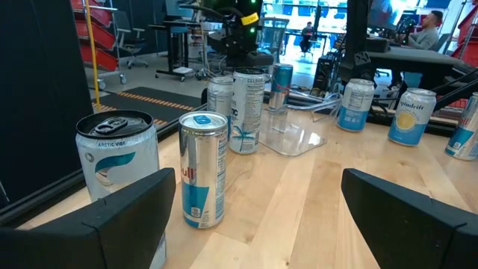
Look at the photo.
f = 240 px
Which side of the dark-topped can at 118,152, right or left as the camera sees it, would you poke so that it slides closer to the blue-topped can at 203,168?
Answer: left
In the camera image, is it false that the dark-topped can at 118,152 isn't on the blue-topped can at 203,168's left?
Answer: yes
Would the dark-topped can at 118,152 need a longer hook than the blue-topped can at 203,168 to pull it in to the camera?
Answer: no
